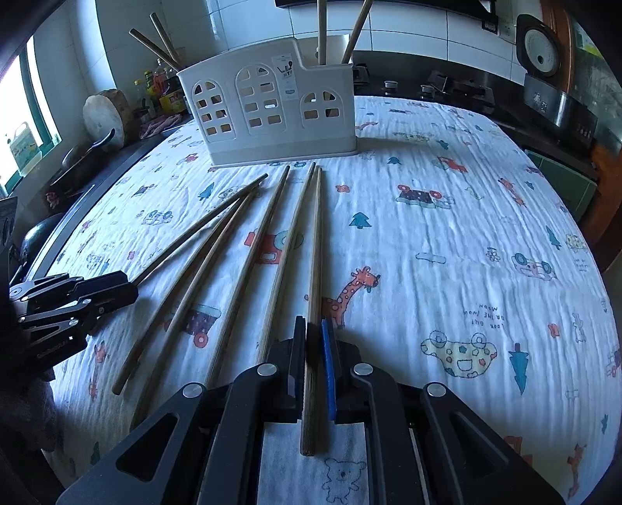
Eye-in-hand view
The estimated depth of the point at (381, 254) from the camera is 0.16 m.
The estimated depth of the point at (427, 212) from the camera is 0.18 m.
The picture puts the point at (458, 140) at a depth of 0.27 m.
